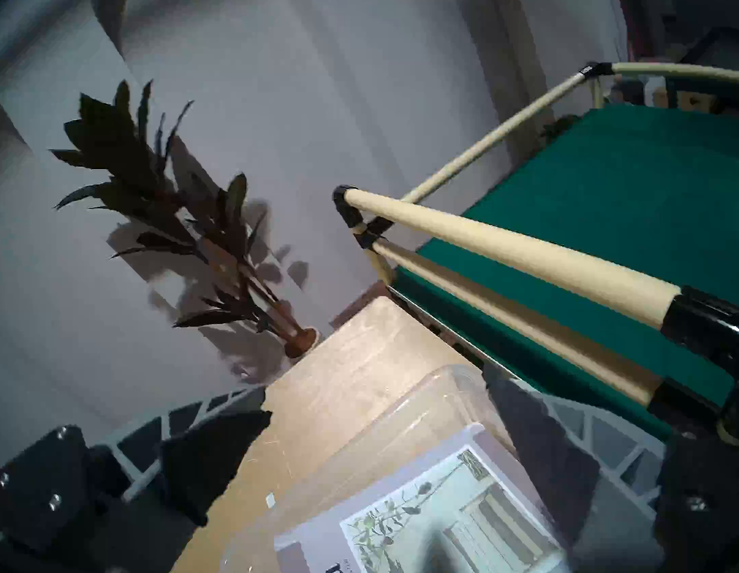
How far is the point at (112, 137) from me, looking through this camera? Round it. Somewhere near 39 inches.
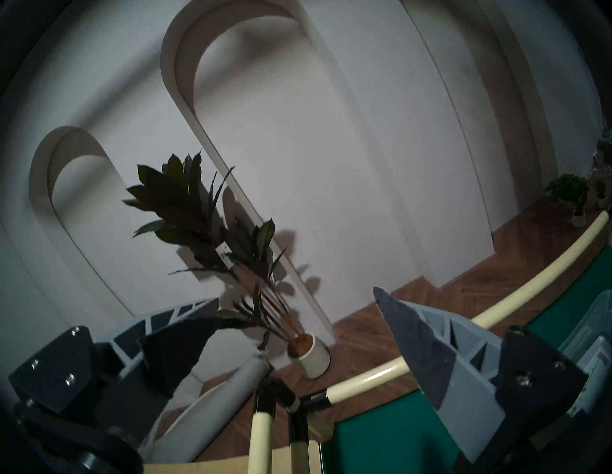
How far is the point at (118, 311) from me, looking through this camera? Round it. Somewhere near 69 inches.
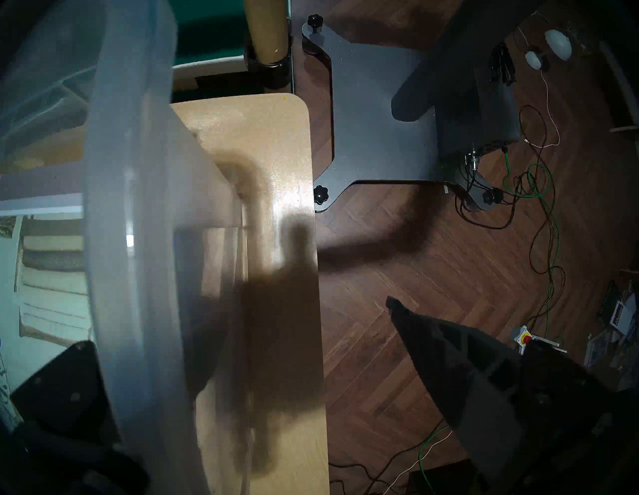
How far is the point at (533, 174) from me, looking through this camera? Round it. Somewhere near 43 inches.
